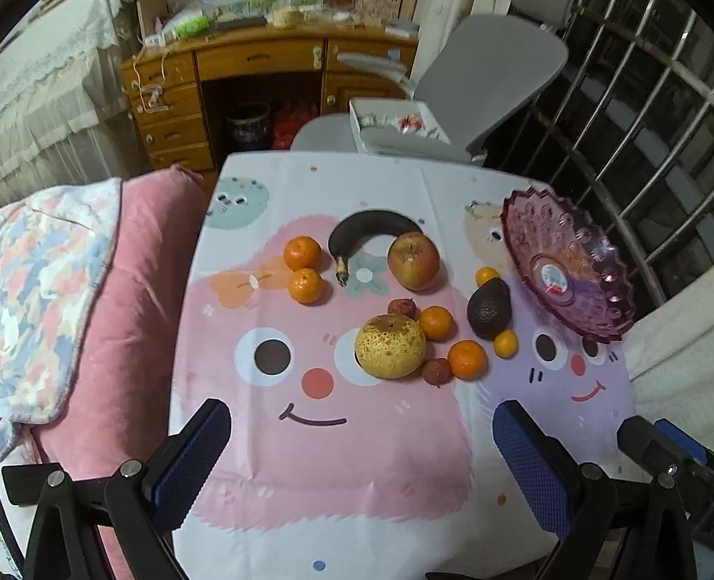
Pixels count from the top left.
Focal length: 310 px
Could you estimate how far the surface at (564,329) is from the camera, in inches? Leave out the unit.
15
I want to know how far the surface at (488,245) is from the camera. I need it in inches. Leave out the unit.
18
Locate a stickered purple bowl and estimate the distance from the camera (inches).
(564,269), 18 in
